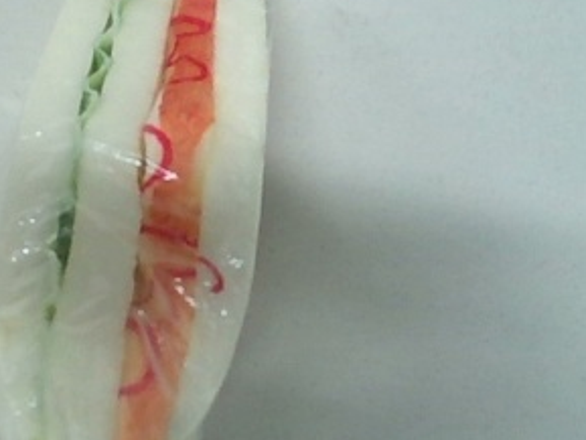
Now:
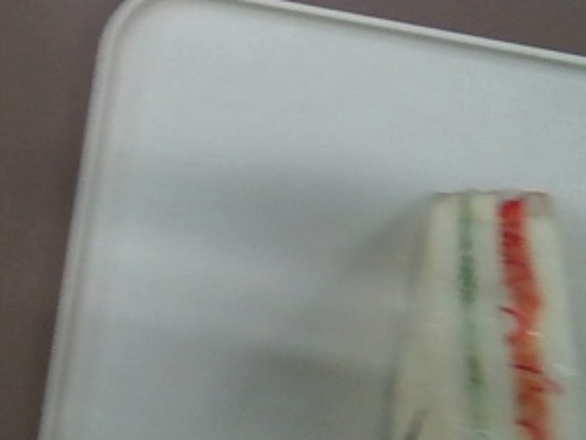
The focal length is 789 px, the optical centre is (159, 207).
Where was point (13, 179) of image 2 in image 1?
out of view
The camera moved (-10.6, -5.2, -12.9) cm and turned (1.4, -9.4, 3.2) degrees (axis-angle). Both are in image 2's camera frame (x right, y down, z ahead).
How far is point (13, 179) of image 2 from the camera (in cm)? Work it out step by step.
Match in image 1: out of view, so can't triangulate
Depth by eye ≈ 37.4 cm
